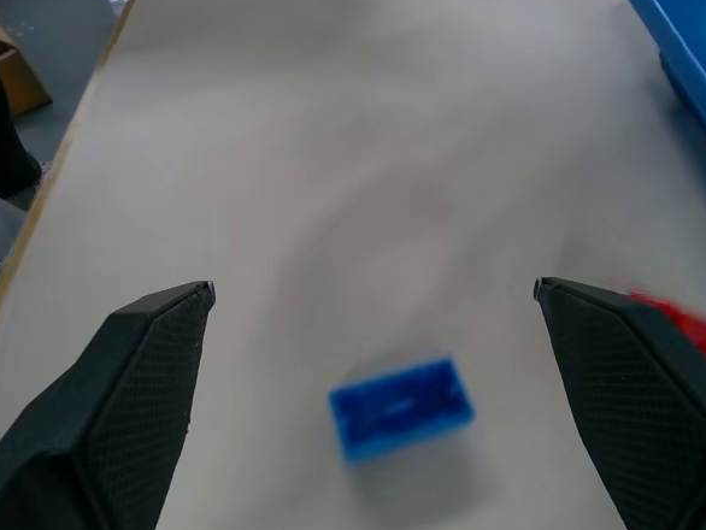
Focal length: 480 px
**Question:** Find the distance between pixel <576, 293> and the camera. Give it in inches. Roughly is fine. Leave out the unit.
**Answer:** 4

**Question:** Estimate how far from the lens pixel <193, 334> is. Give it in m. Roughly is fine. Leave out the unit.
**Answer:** 0.09

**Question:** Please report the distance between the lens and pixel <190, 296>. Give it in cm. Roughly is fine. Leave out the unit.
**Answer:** 9

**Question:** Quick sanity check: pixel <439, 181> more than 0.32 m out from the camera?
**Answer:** Nope

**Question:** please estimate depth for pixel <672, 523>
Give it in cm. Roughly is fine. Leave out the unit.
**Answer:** 6

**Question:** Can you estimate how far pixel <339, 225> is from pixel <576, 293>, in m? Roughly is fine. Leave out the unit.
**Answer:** 0.11

